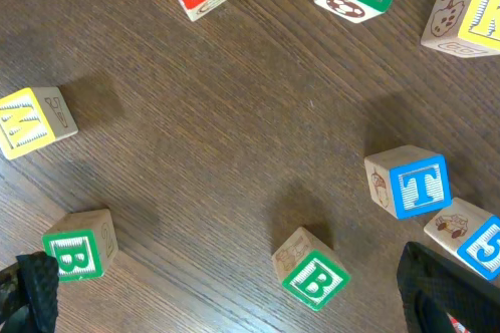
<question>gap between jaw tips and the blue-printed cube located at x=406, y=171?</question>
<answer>131 mm.</answer>
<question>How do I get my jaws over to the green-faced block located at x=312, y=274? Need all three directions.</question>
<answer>55 mm right / 73 mm down / 67 mm forward.</answer>
